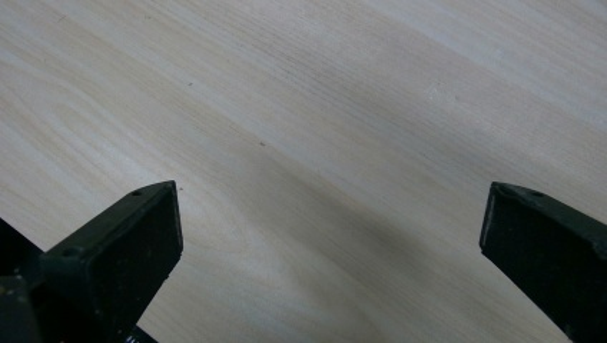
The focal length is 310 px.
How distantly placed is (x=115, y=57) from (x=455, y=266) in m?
0.20

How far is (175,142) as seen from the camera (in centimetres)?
15.5

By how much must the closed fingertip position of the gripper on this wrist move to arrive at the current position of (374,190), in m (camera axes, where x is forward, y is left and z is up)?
(0.030, -0.024, -0.002)

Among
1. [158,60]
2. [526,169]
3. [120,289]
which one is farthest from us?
[158,60]

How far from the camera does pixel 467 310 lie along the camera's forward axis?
0.14 meters

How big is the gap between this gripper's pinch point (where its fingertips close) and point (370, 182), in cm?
3.8

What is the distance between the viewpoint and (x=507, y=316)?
0.436 feet

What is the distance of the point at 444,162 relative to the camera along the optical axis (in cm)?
14.0

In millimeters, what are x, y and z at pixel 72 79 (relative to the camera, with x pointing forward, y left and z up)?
(164, 122, 49)

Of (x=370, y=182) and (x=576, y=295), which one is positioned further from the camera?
(x=370, y=182)

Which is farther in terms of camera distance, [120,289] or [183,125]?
[183,125]

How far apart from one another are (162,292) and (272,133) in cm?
9.5

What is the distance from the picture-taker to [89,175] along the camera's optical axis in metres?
0.16

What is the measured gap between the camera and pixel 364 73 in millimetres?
146

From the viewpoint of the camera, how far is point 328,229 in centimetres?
14.4

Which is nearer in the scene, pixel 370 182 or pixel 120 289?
pixel 120 289

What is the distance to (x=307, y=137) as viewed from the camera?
0.15 metres

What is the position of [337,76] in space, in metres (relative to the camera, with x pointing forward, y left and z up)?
(0.148, -0.016, 0.045)

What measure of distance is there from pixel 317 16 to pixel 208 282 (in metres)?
0.14

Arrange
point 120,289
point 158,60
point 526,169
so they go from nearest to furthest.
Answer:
point 120,289, point 526,169, point 158,60

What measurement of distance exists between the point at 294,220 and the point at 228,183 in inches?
1.44

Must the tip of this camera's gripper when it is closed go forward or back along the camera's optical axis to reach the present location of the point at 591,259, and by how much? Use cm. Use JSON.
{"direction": "back", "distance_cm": 5.1}

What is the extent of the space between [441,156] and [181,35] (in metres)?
0.14

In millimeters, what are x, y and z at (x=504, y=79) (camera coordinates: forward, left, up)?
(139, -91, 41)

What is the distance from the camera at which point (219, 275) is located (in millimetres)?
149

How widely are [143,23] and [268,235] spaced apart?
0.13 meters

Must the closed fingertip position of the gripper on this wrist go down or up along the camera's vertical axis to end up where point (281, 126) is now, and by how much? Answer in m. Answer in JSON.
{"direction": "up", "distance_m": 0.028}
